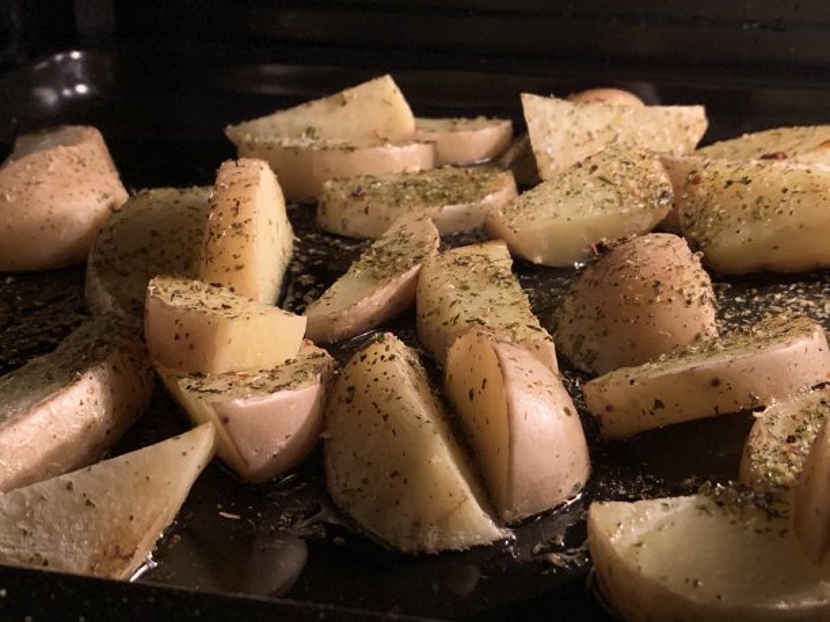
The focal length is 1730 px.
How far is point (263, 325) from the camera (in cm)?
46.6
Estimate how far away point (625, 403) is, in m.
0.45
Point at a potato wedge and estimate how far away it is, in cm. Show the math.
Location: (399, 455)
Opposite edges: (353, 358), (445, 548)
Apparent size = √((445 - 353)² + (548 - 358)²) = 211 px
True size ≈ 5.2 cm
Depth = focal length × true size / apparent size = 1730 × 5.2 / 211 = 42.6 cm
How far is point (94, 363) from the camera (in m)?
0.47
